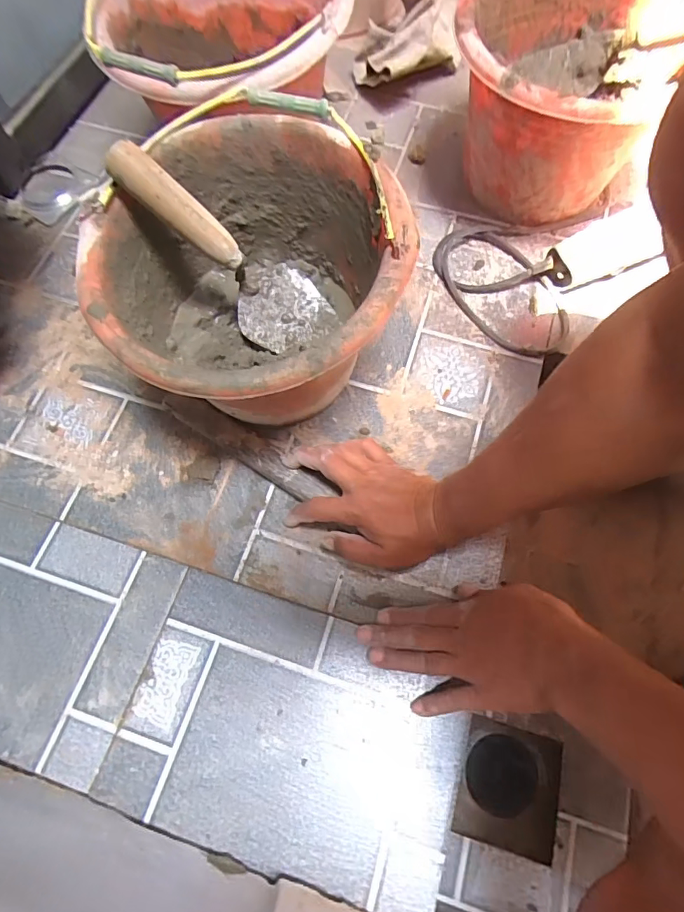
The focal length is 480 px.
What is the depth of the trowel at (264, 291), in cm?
45.4
